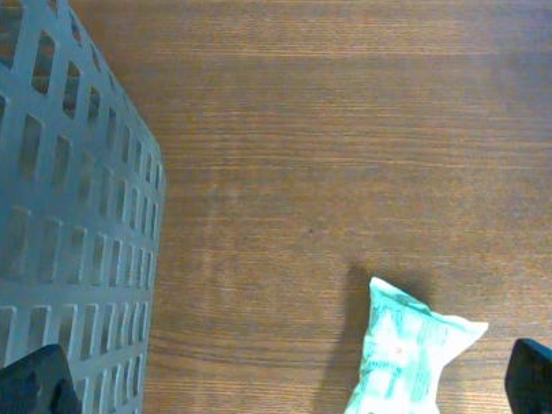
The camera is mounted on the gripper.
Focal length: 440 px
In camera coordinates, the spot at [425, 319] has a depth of 30.3 centimetres.
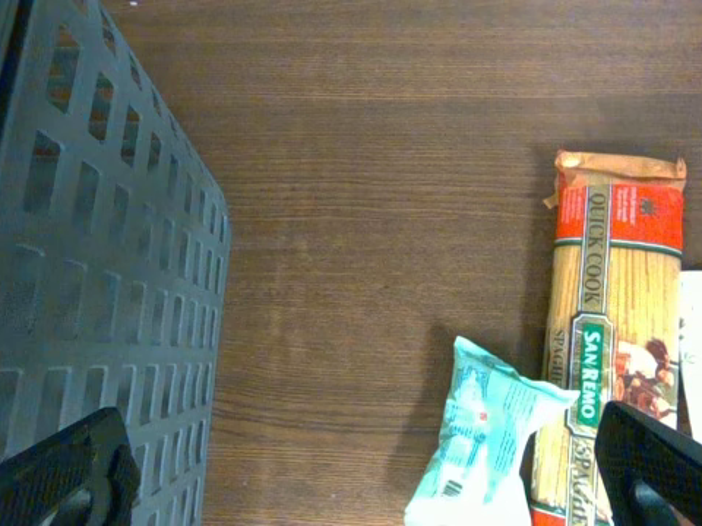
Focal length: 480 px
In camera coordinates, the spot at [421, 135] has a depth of 39.3 centimetres.
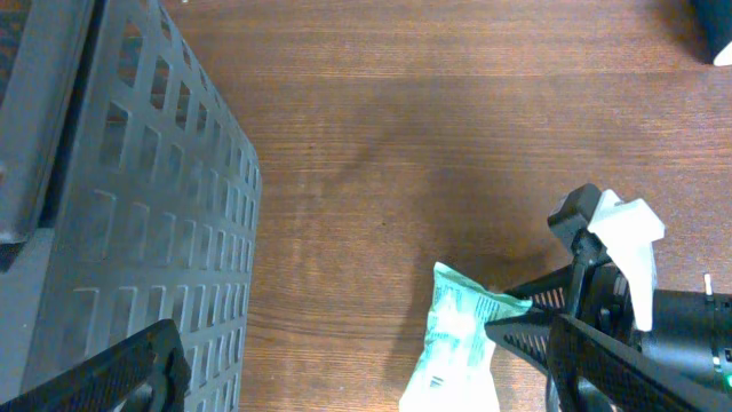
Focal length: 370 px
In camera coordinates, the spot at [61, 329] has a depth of 12.1 centimetres.
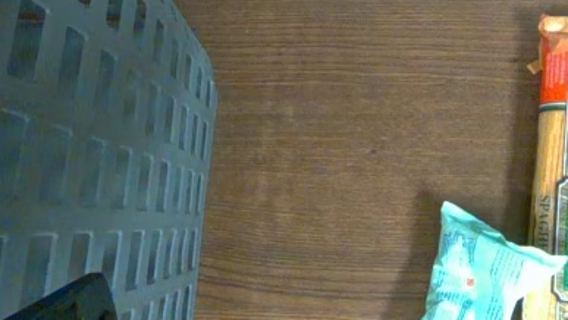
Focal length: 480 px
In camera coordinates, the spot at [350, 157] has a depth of 36.4 centimetres.
